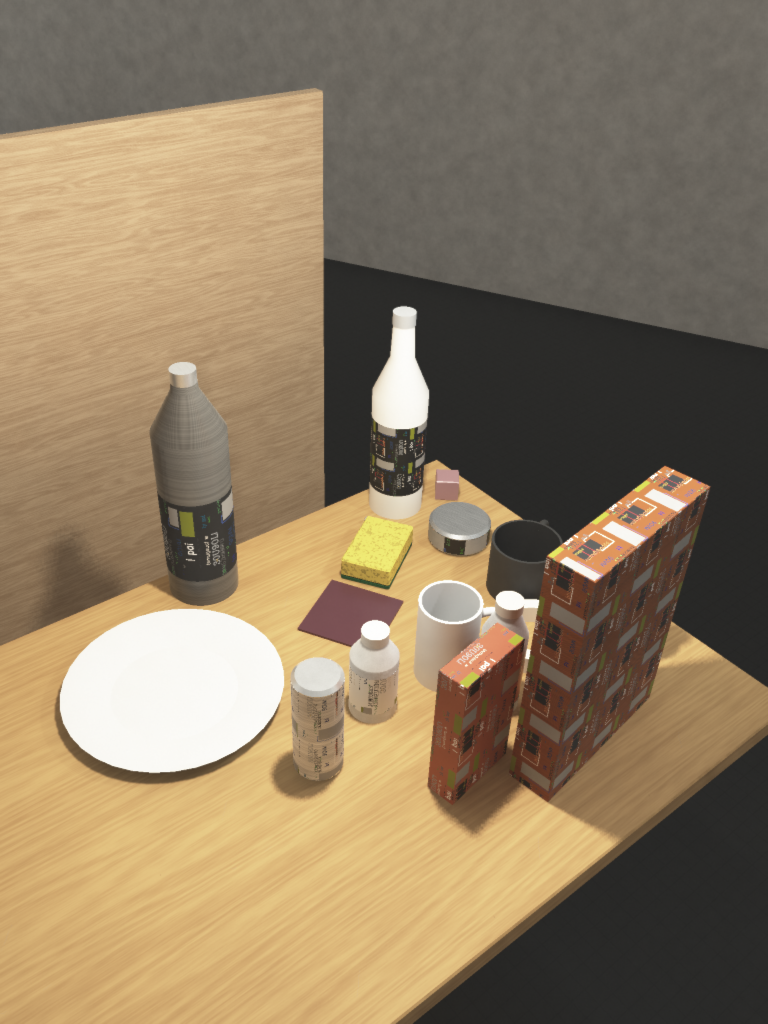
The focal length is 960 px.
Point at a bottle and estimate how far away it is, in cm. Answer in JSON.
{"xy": [399, 426], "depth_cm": 126.8}
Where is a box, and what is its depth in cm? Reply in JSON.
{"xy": [603, 627], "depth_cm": 87.0}
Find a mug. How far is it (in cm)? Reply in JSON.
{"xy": [521, 547], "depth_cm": 126.6}
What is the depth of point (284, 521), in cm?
180.9
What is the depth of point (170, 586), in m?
1.214
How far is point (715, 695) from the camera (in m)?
1.109
